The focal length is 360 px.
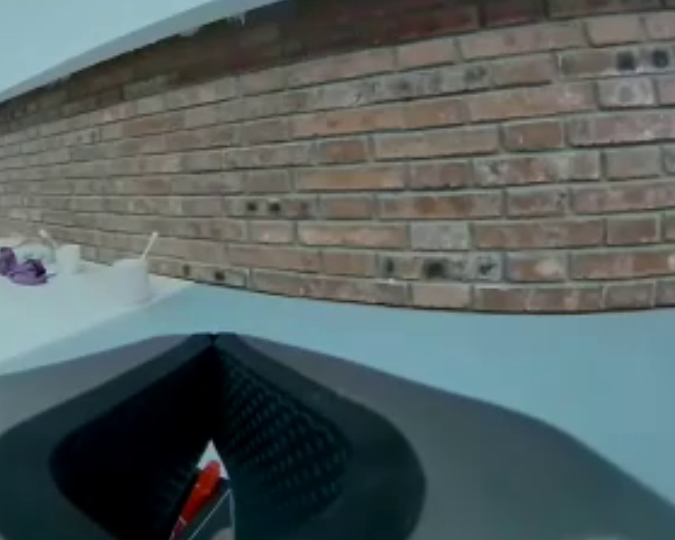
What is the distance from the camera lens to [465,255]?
2.301ft

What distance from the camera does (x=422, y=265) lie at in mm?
729

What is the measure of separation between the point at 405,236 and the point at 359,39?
15.28 inches

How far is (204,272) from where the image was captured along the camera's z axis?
88.6 cm

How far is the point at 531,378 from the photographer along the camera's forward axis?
1.653ft

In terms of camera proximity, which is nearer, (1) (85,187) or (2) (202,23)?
(2) (202,23)

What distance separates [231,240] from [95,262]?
21.80 inches

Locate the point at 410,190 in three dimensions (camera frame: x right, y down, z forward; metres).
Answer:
(0.138, -0.143, 0.697)

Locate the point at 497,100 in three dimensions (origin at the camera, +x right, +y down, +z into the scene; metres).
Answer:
(0.294, -0.274, 0.609)

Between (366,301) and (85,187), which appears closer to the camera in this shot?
(366,301)

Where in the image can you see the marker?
(197, 487)

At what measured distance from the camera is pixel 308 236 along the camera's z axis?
2.560 feet

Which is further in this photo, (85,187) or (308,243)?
(85,187)

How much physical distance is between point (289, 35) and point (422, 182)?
408 mm

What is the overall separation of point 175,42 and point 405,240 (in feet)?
2.39

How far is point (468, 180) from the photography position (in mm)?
663

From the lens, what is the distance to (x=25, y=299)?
0.68m

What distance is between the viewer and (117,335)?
1.932ft
